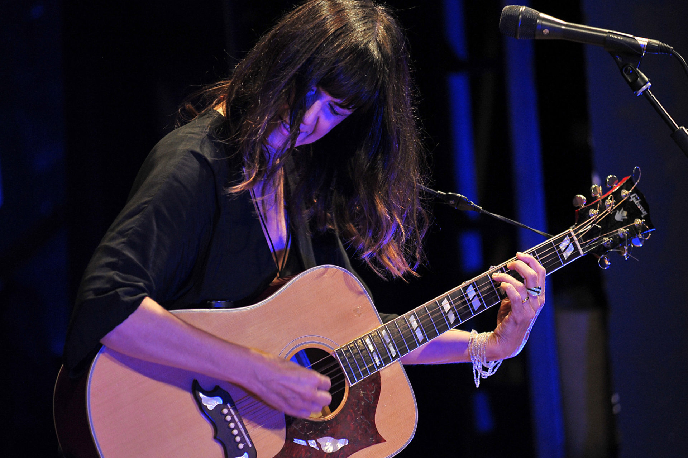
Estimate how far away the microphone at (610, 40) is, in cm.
510.4
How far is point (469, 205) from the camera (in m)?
5.289
